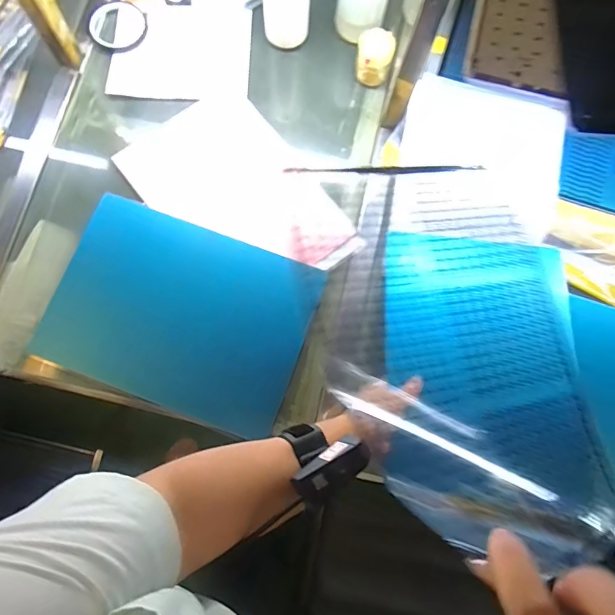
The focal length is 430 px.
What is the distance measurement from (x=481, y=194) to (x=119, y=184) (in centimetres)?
53.3

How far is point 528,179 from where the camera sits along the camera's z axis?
0.638 meters

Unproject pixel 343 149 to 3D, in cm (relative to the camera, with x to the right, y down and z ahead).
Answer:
(5.3, -23.7, 65.1)

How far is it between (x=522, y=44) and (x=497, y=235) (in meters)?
0.362

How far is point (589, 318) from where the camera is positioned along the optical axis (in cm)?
62.3

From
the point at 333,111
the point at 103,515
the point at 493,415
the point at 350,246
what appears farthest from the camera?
the point at 333,111

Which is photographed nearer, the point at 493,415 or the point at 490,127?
the point at 493,415

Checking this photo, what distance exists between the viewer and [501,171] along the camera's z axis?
0.644 meters

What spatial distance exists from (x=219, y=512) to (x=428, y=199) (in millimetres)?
524

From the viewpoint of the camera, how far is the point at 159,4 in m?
0.685

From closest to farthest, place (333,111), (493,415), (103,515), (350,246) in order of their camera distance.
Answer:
(103,515), (493,415), (350,246), (333,111)

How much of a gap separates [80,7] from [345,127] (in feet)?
1.580

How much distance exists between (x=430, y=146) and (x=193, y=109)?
36.1 cm

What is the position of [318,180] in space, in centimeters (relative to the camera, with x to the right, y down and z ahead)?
(1.5, -18.8, 64.2)

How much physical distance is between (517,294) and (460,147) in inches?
13.18

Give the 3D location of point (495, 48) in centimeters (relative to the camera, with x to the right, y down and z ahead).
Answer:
(13.2, -18.3, 31.3)

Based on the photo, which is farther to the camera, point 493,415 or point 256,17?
point 256,17

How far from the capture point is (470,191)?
0.650 metres

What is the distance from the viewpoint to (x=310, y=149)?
0.649 meters

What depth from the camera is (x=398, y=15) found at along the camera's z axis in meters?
0.667

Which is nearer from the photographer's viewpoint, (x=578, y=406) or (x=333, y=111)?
(x=578, y=406)

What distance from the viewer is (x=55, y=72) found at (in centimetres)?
64.4

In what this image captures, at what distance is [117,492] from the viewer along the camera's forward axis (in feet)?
0.922
